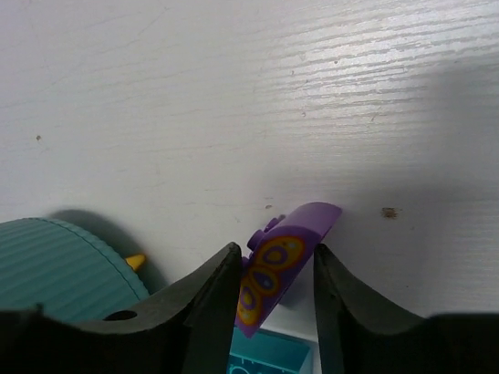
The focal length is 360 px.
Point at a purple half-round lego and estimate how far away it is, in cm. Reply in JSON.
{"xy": [283, 248], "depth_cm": 13.9}
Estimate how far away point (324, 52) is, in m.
0.141
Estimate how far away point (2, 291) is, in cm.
14.3
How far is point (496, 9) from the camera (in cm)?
11.8
